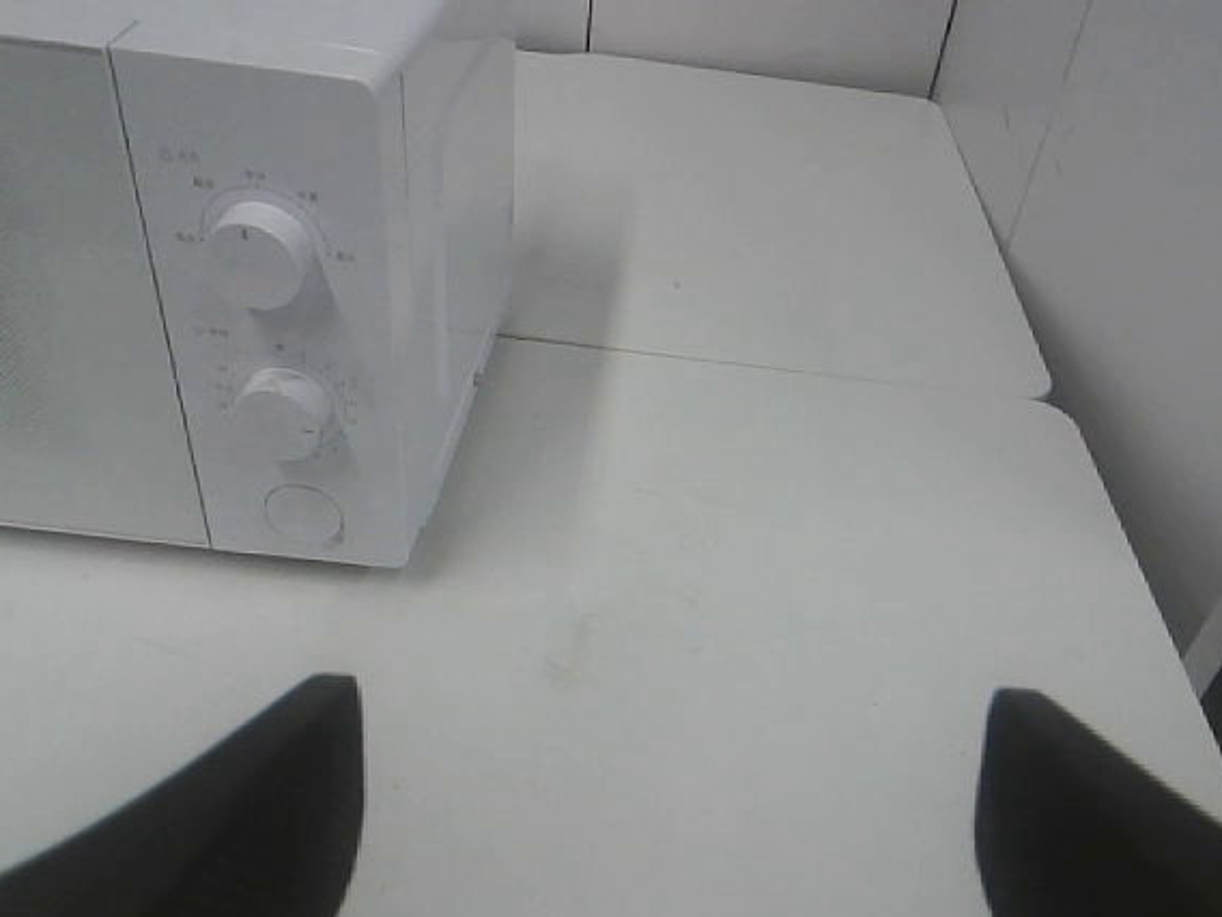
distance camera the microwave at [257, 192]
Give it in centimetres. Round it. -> Looks like 40 cm.
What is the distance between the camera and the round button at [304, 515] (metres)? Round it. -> Somewhere near 0.49 m.
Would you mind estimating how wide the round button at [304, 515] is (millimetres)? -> Probably around 35 mm.
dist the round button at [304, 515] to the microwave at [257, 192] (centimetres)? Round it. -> Looks like 16 cm.
